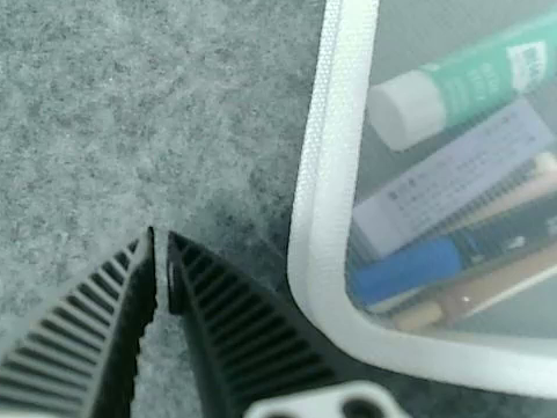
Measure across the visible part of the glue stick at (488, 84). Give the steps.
Physical size ≈ 2.0 cm
Edge pixels: (471, 45), (498, 107)
Size in pixels = √((498 - 471)² + (107 - 45)²) = 68 px
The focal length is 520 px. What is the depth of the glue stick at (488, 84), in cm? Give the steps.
Depth = focal length · physical size / size in pixels = 520 · 2.0 / 68 = 15.3 cm
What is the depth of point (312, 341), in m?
0.094
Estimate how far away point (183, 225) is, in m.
0.161
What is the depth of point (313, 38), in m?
0.172
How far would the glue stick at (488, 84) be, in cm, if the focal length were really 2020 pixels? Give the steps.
Depth = focal length · physical size / size in pixels = 2020 · 2.0 / 68 = 59.4 cm
